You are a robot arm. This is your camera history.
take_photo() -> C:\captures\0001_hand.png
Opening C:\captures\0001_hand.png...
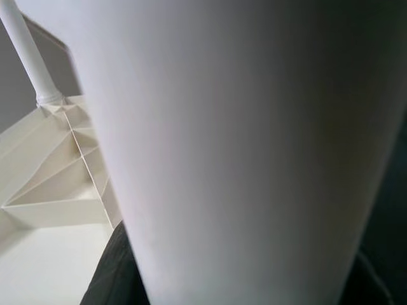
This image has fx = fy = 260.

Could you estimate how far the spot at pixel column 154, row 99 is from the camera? 49 millimetres
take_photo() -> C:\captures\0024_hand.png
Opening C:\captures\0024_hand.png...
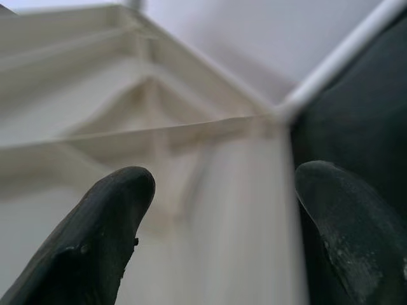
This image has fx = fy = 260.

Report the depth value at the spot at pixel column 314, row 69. 521 millimetres
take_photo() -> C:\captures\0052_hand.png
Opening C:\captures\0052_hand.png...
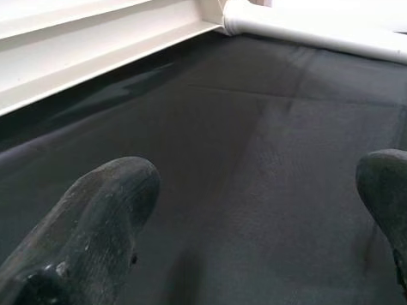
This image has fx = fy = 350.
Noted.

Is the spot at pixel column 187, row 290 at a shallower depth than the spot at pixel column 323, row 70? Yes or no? Yes
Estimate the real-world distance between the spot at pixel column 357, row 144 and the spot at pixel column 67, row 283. 236 millimetres
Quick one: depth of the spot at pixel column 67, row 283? 61 millimetres
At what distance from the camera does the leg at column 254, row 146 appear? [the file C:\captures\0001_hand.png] 48 millimetres
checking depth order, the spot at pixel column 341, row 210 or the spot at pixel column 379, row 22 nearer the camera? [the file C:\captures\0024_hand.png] The spot at pixel column 341, row 210
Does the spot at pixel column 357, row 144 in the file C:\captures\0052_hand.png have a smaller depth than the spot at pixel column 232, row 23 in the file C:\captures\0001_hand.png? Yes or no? No
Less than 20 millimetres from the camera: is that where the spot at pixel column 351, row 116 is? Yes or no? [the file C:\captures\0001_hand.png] No
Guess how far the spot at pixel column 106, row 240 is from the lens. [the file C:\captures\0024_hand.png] 64 millimetres
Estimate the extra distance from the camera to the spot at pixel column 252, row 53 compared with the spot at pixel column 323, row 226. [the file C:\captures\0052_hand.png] 204 millimetres
